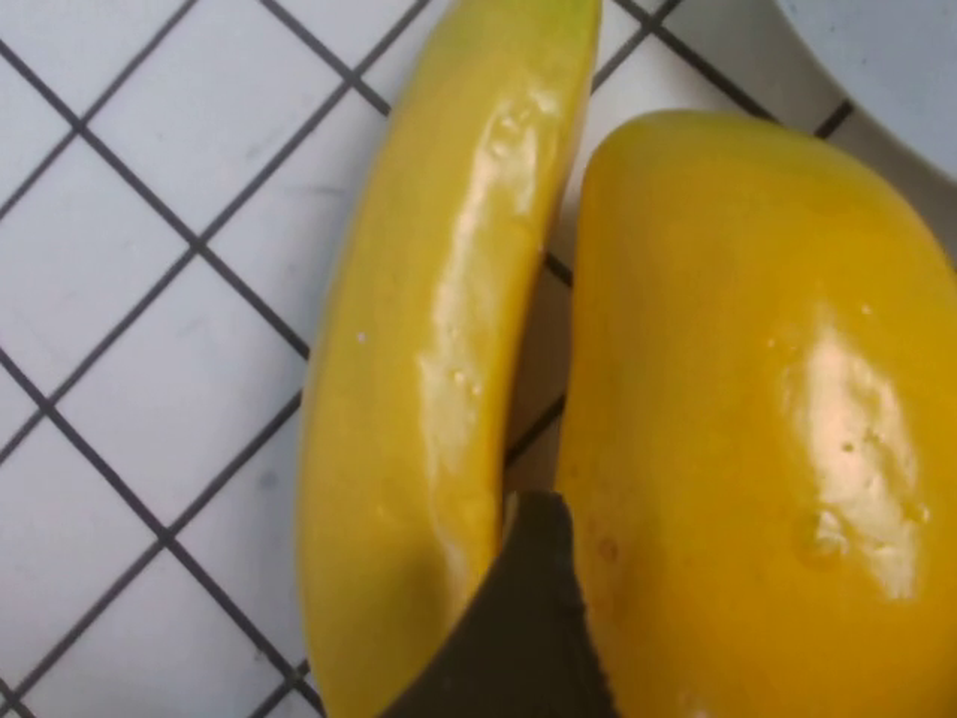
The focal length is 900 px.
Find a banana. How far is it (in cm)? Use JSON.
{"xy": [426, 376], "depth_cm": 14.2}
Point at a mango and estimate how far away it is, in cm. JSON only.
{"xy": [748, 450], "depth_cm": 10.6}
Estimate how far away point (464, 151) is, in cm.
14.4
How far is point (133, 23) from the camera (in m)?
0.203
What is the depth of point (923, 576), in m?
0.100
